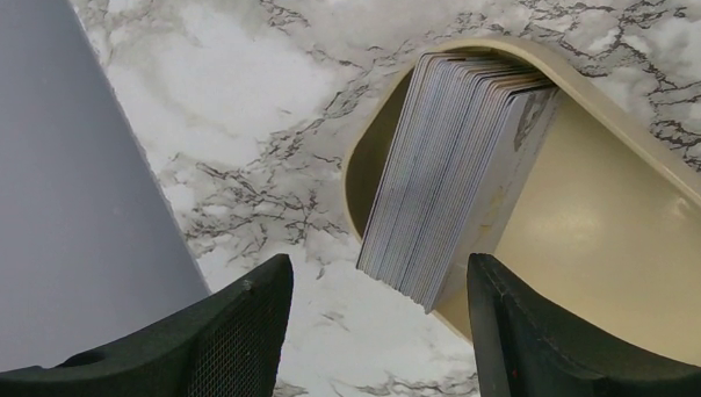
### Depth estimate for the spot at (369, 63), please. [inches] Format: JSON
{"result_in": 9}

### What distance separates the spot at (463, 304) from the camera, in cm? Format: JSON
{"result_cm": 20}

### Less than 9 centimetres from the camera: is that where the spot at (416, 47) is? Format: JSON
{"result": false}

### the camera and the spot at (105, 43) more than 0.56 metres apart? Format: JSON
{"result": false}

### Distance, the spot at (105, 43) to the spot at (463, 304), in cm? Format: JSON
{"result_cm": 25}

